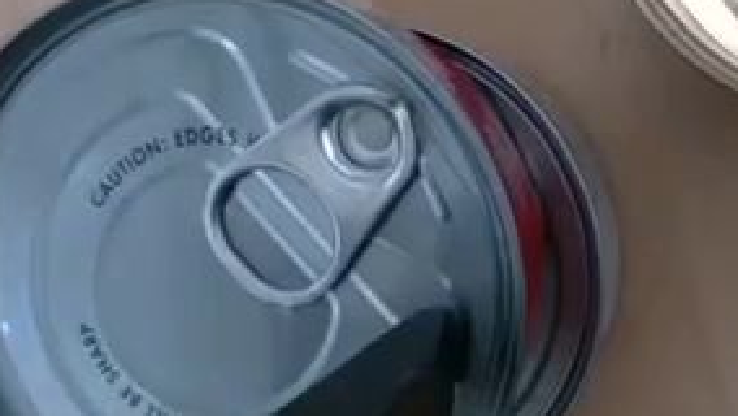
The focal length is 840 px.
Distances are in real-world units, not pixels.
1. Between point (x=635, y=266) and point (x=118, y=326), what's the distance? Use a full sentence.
Measured point to point, point (x=635, y=266) and point (x=118, y=326) are 3.7 inches apart.
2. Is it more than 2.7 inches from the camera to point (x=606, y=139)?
Yes.
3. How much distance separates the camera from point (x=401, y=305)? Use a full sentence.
Measured from the camera, point (x=401, y=305) is 4.1 inches away.
